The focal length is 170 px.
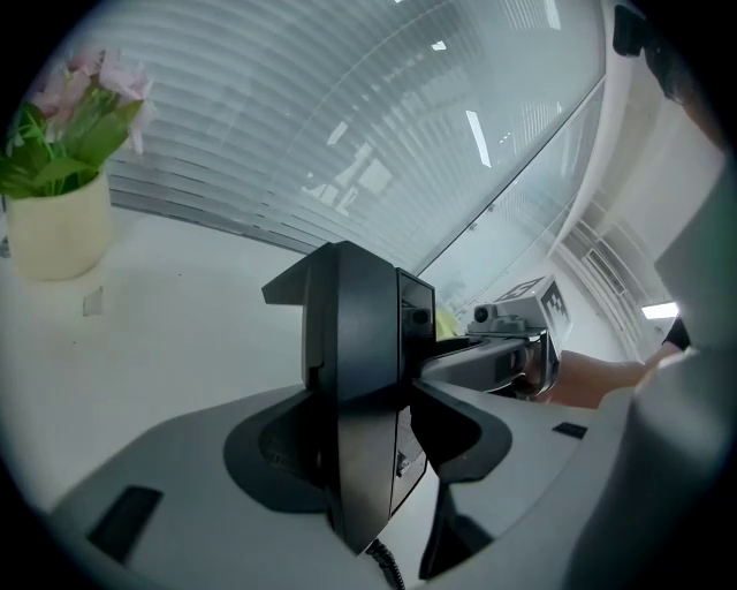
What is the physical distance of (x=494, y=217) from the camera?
1.816ft

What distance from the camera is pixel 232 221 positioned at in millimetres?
235

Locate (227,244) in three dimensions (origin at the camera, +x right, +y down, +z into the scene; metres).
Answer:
(-0.214, -0.077, 0.215)

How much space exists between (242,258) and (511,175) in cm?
77.9

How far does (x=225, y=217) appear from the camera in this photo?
22.4 cm

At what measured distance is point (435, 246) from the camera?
550mm

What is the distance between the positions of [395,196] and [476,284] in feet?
3.330

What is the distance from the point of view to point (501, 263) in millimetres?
1036

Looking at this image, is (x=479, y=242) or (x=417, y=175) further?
(x=479, y=242)

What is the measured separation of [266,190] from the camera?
23.2cm

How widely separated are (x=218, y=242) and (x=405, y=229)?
41.3 cm

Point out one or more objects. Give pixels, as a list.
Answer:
- telephone (363, 391)

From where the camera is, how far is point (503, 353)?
96 mm

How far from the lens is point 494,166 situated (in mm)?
369

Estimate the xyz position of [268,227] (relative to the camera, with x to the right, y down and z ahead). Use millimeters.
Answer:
(-183, -125, 281)

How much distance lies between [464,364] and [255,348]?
0.755 ft

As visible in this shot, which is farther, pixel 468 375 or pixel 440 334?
pixel 440 334
